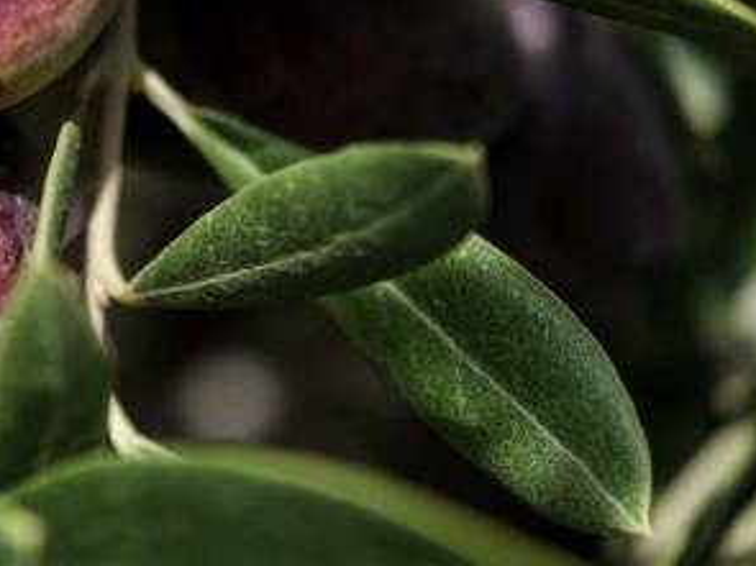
Q: Where along the depth axis is the dark purple olive at (334, 44), counting from the camera, in centimetres? Answer in JSON.
A: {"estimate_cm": 24.5}
